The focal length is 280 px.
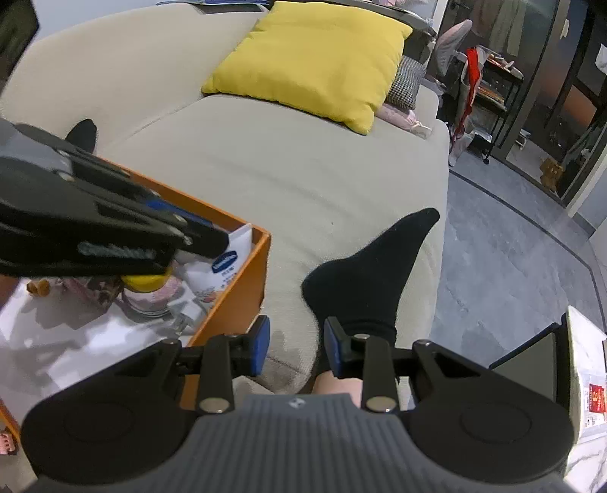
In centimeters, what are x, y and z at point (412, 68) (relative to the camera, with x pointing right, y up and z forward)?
(32.5, 53.2, 63.0)

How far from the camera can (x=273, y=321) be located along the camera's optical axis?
28.2 centimetres

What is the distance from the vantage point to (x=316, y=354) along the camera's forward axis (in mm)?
271

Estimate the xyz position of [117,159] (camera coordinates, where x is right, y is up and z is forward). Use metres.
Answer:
(-0.320, 0.171, 0.410)

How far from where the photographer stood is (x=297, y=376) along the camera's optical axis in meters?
0.258

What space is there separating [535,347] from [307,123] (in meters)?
0.695

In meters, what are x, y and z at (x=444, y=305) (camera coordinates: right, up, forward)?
(0.486, -0.165, 0.847)

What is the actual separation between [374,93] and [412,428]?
644 millimetres

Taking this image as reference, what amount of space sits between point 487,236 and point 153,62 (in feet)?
4.653

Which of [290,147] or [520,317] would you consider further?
[520,317]

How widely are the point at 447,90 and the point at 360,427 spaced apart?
5.298 ft

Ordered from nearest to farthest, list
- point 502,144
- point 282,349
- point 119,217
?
point 119,217 → point 282,349 → point 502,144

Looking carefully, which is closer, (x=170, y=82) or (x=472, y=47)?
(x=170, y=82)

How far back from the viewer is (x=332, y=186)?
0.425 metres

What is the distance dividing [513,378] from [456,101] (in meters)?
1.349

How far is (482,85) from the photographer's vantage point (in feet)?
4.376

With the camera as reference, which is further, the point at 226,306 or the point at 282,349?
the point at 282,349

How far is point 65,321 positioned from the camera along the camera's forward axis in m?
0.222

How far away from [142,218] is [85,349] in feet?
0.735

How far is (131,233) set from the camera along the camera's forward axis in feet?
0.269

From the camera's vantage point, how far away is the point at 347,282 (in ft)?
0.961

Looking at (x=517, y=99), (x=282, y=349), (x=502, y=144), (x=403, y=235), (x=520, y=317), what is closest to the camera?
(x=282, y=349)

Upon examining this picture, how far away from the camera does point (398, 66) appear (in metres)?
0.563
